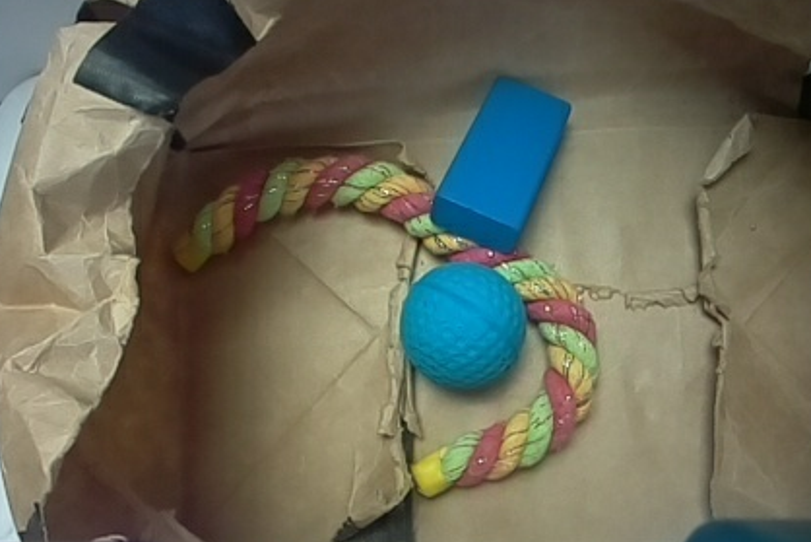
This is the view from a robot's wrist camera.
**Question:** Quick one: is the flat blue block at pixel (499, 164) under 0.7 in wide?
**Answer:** No

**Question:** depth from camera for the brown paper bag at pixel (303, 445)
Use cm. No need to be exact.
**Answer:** Approx. 23 cm

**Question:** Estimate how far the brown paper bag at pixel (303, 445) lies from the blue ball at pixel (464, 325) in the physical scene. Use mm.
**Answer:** Approx. 79 mm

